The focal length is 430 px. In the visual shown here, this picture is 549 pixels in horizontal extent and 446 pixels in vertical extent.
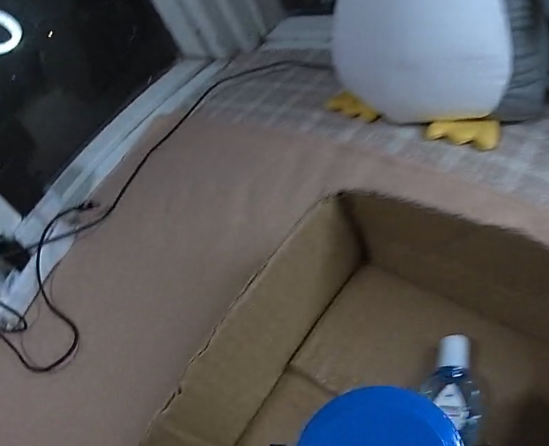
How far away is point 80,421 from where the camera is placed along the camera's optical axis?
0.951ft

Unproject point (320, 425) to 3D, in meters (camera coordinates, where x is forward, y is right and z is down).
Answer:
(0.105, 0.011, 0.053)

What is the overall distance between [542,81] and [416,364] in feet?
0.786

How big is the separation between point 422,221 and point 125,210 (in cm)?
33.1

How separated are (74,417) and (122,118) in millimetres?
395

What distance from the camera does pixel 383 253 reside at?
24.5 centimetres

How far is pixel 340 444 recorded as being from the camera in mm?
100

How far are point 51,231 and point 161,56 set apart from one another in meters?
0.294

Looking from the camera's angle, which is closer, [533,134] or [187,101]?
[533,134]

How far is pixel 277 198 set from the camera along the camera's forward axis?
342 millimetres

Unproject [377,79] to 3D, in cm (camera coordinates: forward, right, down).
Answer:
(31.8, 7.2, -11.5)

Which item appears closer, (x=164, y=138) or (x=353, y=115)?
(x=353, y=115)

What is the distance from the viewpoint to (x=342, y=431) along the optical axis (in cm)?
10.2

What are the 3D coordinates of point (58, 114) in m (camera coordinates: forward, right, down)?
(0.511, -0.288, -0.159)

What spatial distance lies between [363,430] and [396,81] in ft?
0.887

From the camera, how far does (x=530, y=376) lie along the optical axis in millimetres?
172

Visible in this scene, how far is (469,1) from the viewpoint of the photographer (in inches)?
9.60

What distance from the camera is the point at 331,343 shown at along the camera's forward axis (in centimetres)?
23.1

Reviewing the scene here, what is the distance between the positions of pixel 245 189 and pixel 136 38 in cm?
34.9

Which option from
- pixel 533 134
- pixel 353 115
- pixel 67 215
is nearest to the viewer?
pixel 533 134

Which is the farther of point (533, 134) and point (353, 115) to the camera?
point (353, 115)

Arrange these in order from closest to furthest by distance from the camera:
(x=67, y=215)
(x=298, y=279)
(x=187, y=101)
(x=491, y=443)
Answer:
(x=491, y=443) < (x=298, y=279) < (x=67, y=215) < (x=187, y=101)

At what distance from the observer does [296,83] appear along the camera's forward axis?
469mm
